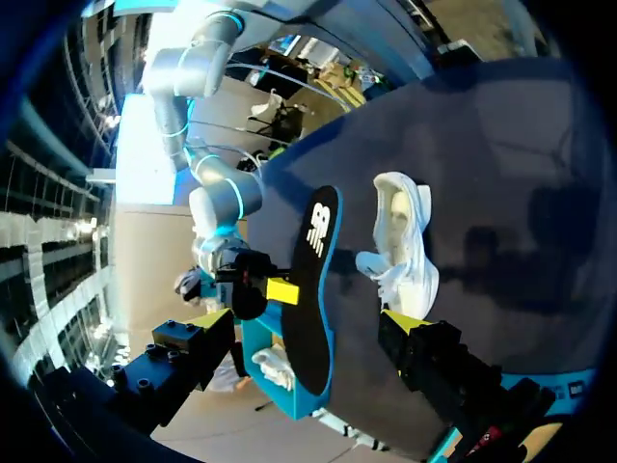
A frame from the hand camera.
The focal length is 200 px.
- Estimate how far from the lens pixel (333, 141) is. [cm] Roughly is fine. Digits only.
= 58
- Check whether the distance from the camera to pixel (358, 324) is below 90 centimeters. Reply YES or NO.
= YES.
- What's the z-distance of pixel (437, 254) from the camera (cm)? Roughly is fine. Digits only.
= 34
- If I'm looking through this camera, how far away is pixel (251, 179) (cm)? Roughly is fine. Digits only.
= 44
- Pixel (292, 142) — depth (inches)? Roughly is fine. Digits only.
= 85
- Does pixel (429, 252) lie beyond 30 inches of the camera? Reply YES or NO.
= NO.
